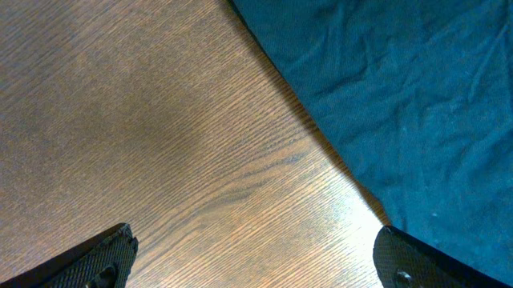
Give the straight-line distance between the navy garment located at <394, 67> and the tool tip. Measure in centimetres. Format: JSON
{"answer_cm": 16.2}
